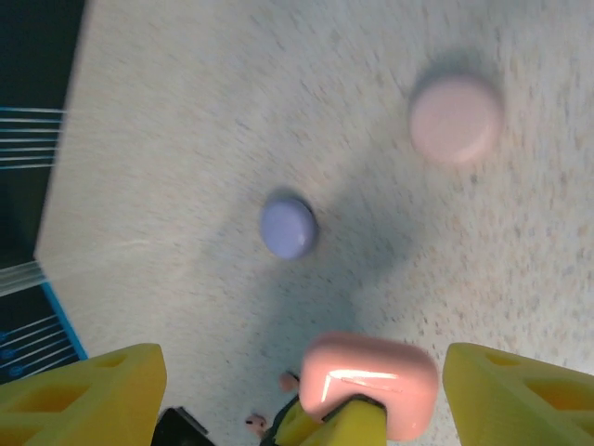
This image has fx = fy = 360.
Which is farther away in this picture, the surface at (246,383) or the surface at (548,174)?
=> the surface at (246,383)
what depth is the surface at (503,275) at
Give it in millimeters.
=> 210 mm
Tell me how far into the scene the surface at (98,167) sits, measured from the camera. Give it in millimeters.
=> 476 mm
Estimate the true distance between the surface at (98,167) and the surface at (503,275). Give it in millimeters.
=> 478 mm
Tell me the distance from the viewpoint to the surface at (26,80). Give it in millimeters.
=> 436 mm
